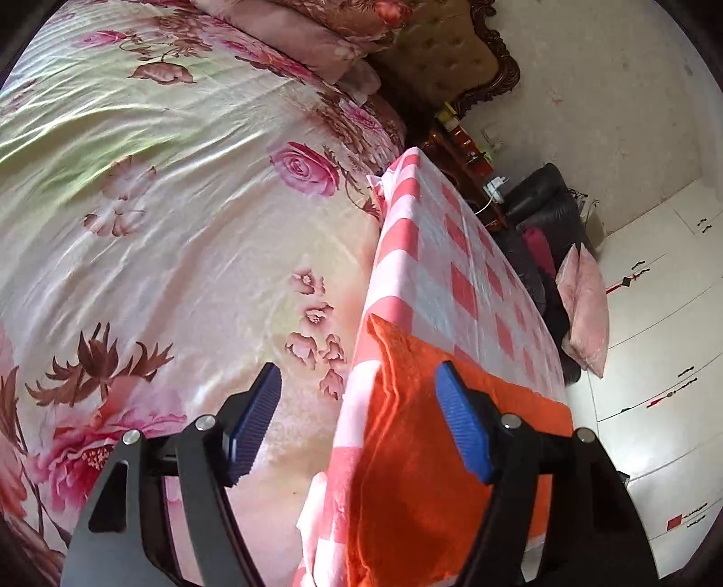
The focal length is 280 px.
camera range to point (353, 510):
4 inches.
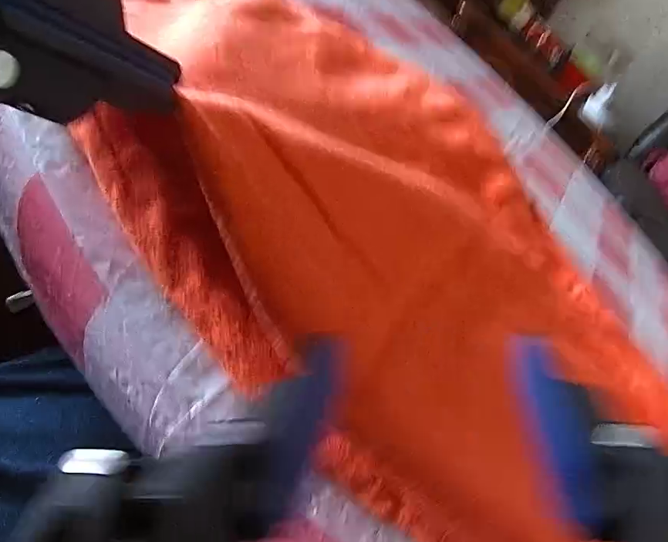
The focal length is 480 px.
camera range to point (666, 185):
38 inches.
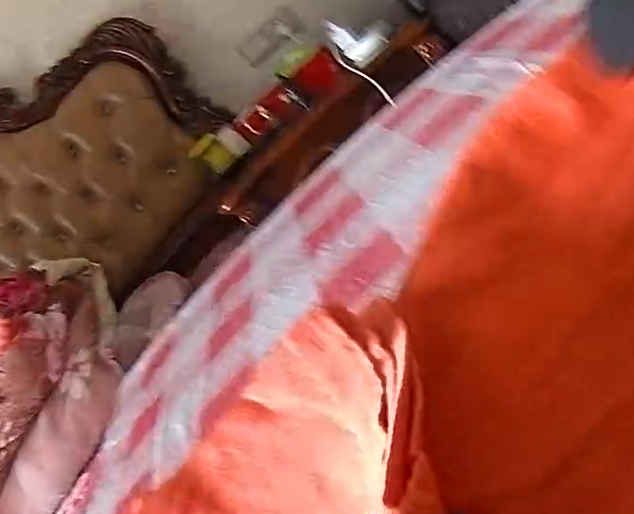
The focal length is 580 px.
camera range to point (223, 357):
15 inches.
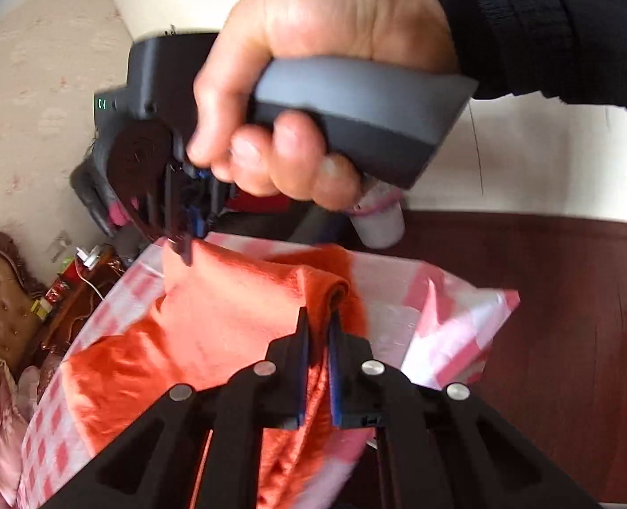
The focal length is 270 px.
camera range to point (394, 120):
3 inches.
